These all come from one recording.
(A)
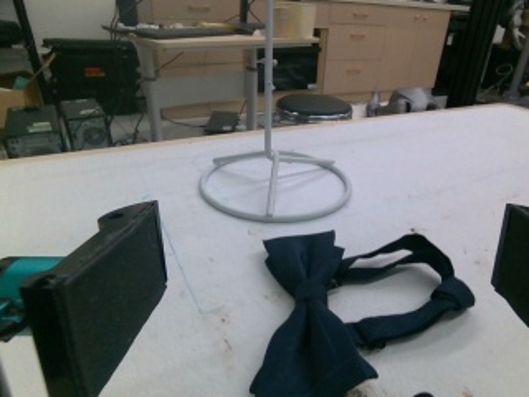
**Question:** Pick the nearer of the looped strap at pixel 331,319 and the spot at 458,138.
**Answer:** Looks like the looped strap at pixel 331,319.

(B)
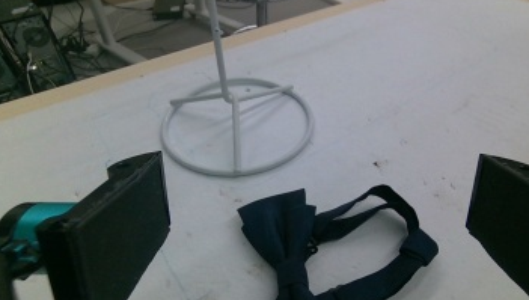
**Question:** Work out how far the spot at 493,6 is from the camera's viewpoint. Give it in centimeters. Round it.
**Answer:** It's 50cm away.

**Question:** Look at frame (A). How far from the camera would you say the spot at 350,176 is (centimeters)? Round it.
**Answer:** Close to 35cm.

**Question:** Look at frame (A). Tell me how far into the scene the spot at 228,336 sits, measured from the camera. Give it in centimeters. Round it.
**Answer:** The depth is 18cm.

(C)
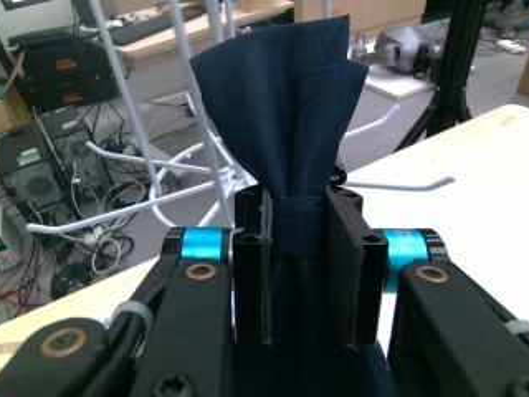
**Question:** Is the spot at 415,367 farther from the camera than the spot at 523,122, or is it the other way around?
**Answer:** The spot at 523,122, I'd say.

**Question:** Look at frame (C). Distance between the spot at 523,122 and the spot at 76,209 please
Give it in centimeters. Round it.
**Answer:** 143cm or so.

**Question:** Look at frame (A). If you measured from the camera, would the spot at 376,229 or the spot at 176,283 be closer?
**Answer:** It looks like the spot at 176,283 is nearer.

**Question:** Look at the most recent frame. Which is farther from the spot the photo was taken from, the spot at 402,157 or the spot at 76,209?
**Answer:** My answer is the spot at 76,209.

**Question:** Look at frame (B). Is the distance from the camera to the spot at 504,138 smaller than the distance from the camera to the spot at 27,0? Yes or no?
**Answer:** Yes

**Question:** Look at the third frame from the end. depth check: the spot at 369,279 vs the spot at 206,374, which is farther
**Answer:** I think the spot at 369,279.

